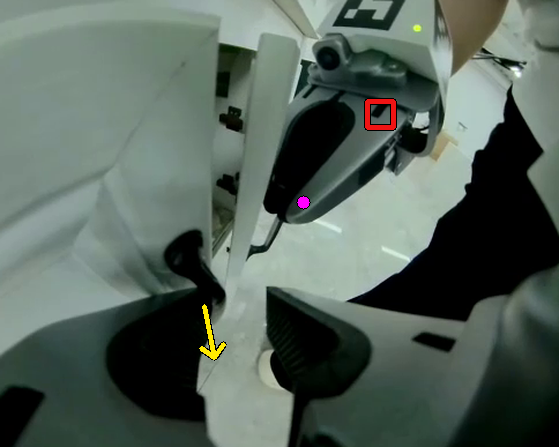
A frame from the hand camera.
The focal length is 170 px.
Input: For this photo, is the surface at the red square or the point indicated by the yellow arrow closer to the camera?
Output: The surface at the red square
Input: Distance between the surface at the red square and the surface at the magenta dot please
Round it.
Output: 7 cm
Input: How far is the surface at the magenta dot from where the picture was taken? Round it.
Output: 10 cm
